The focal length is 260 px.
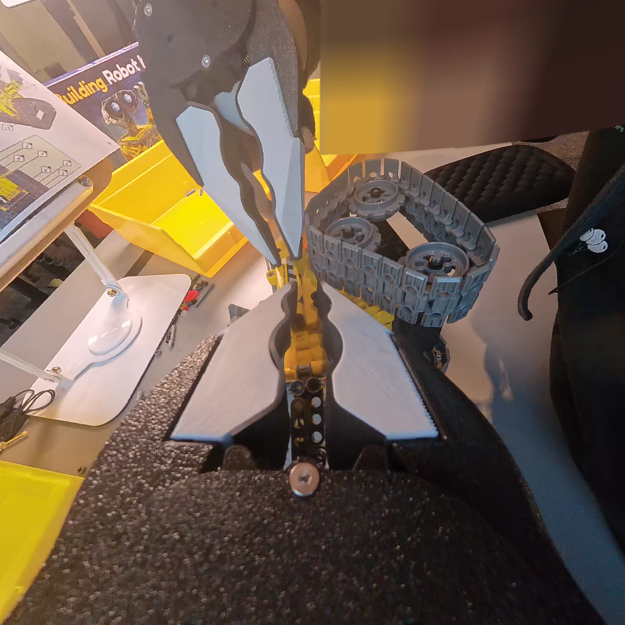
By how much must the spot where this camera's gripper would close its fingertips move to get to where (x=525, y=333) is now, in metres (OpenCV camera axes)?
(0.196, 0.033, 0.088)

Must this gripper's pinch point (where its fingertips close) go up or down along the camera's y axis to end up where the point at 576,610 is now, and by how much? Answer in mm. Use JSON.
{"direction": "down", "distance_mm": 60}

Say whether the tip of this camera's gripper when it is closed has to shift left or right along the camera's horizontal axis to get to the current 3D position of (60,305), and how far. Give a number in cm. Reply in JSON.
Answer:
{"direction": "left", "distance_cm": 43.1}

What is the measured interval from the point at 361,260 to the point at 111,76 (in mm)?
645

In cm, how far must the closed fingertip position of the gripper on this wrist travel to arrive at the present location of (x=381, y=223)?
8.1

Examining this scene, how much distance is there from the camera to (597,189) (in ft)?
0.438

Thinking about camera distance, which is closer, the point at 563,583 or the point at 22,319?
the point at 563,583

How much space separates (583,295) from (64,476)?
0.396m

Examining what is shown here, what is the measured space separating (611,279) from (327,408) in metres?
0.194

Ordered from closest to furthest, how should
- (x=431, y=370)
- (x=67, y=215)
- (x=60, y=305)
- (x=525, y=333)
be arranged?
(x=431, y=370) → (x=525, y=333) → (x=67, y=215) → (x=60, y=305)

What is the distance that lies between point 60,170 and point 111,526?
0.354 m

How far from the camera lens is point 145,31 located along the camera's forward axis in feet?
0.471

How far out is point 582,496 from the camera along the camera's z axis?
17.2 cm

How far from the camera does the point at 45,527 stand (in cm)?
19.2

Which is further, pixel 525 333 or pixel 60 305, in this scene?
pixel 60 305

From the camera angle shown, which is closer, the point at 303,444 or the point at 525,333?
the point at 303,444

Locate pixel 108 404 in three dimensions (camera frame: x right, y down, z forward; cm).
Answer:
(-23.6, 10.6, 30.3)

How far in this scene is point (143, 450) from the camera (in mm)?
60

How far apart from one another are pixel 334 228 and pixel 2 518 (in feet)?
1.354

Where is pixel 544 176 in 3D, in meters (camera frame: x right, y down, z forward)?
(0.287, -0.168, 0.324)

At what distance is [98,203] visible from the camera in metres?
0.462

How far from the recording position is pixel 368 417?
0.223 ft

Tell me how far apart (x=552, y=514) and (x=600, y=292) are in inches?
5.74

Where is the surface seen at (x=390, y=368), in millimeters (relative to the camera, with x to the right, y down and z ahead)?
(25, 18, 83)

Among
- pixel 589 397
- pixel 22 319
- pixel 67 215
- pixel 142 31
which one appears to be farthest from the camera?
pixel 22 319

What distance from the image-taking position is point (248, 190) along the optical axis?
16.2 centimetres

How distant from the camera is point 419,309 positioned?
135 millimetres
